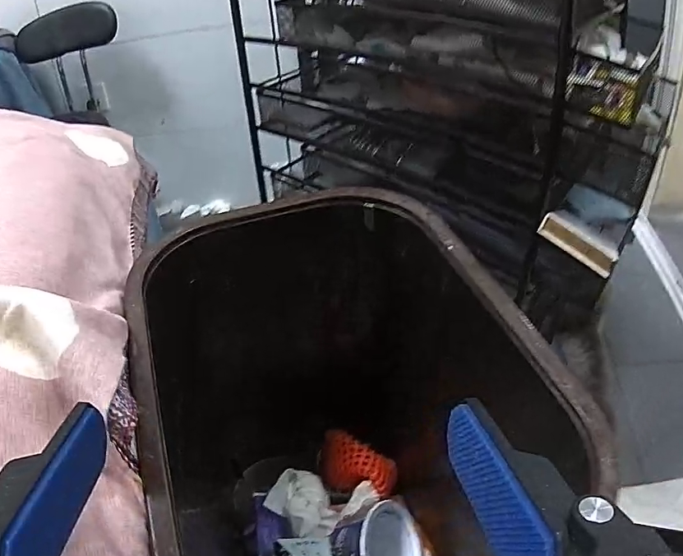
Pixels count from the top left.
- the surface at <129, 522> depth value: 0.174 m
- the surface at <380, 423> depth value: 0.499 m
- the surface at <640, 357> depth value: 1.026 m
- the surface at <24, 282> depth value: 0.229 m
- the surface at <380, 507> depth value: 0.391 m
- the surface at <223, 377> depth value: 0.420 m
